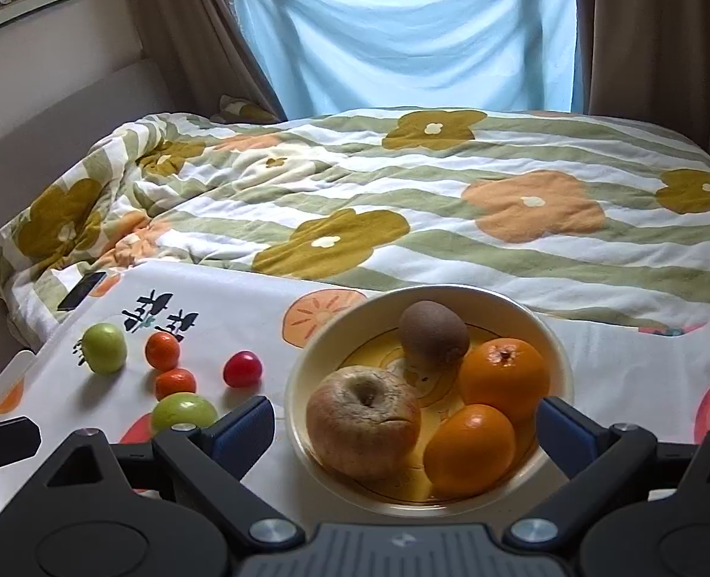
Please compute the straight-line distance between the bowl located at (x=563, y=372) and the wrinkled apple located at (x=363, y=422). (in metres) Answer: It's about 0.139 metres.
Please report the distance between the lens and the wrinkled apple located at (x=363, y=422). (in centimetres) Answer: Roughly 24.2 centimetres from the viewpoint.
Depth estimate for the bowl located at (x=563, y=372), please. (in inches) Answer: It's about 10.7 inches away.
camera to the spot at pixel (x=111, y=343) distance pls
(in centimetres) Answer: It's about 40.6 centimetres away.
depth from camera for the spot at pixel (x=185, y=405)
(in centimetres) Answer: Maybe 30.8 centimetres.
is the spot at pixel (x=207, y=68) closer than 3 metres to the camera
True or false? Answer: true
